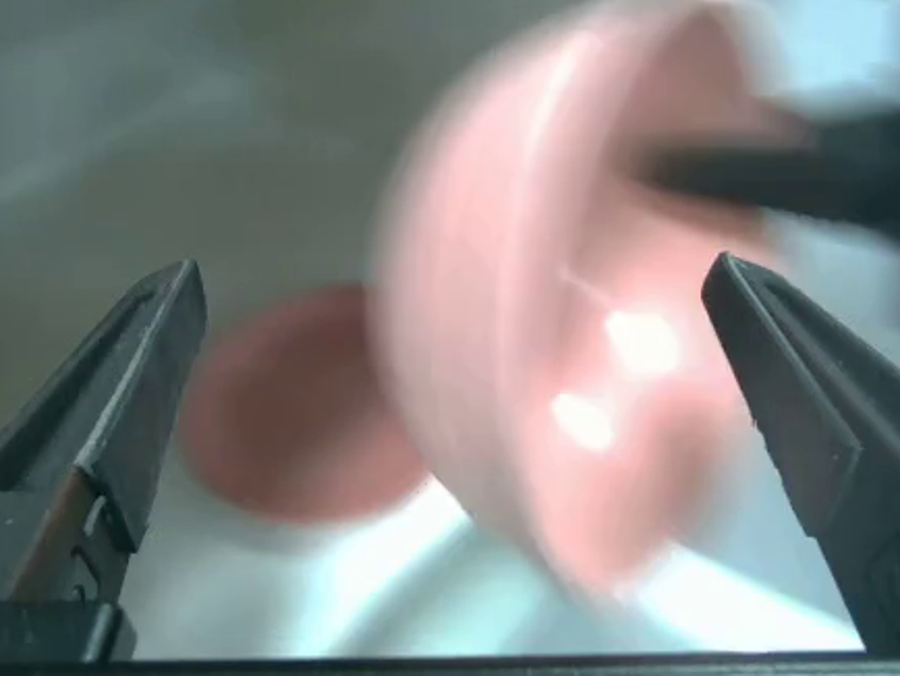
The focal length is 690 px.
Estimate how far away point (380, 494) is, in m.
0.334
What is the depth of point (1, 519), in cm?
7.3
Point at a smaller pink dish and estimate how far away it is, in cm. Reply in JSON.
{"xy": [297, 446], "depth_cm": 34.7}
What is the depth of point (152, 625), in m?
0.301
